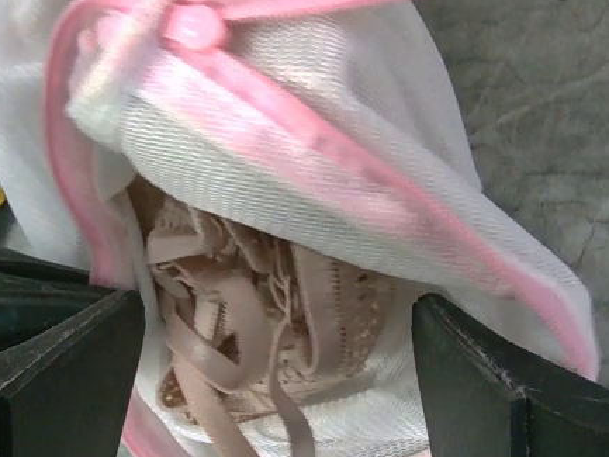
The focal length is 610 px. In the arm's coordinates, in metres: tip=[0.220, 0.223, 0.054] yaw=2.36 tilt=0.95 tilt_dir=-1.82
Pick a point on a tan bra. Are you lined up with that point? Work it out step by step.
Tan bra: at (274, 310)
Going straight down, the gripper lands at: (289, 303)
Error right in the picture ~ -0.006 m
Error up in the picture ~ -0.004 m
Picture right, in the arm's axes = (cos(yaw), sin(yaw)) = (cos(2.36), sin(2.36)) = (-0.710, 0.704)
Picture up, in the arm's axes = (-sin(yaw), cos(yaw)) = (-0.704, -0.710)
Move = error right * picture right + error up * picture up = -0.006 * (-0.710, 0.704) + (-0.004) * (-0.704, -0.710) = (0.007, -0.001) m
Goal = tip + move = (0.220, 0.223) + (0.007, -0.001) = (0.227, 0.222) m
Length of the move = sqrt(0.007**2 + (-0.001)**2) = 0.007 m
Lined up (within 0.02 m)? 0.007 < 0.02, so yes
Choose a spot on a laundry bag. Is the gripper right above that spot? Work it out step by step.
Laundry bag: at (234, 155)
Going straight down, the gripper lands at: (289, 303)
Error right in the picture ~ 0.012 m, ignoring height (the point only appears left of the landing spot because of the viewpoint)
Error up in the picture ~ 0.036 m
Picture right, in the arm's axes = (cos(yaw), sin(yaw)) = (cos(2.36), sin(2.36)) = (-0.710, 0.704)
Picture up, in the arm's axes = (-sin(yaw), cos(yaw)) = (-0.704, -0.710)
Move = error right * picture right + error up * picture up = 0.012 * (-0.710, 0.704) + 0.036 * (-0.704, -0.710) = (-0.034, -0.017) m
Goal = tip + move = (0.220, 0.223) + (-0.034, -0.017) = (0.186, 0.206) m
Length of the move = sqrt((-0.034)**2 + (-0.017)**2) = 0.038 m
Lined up (within 0.02 m)? 0.038 >= 0.02, so no
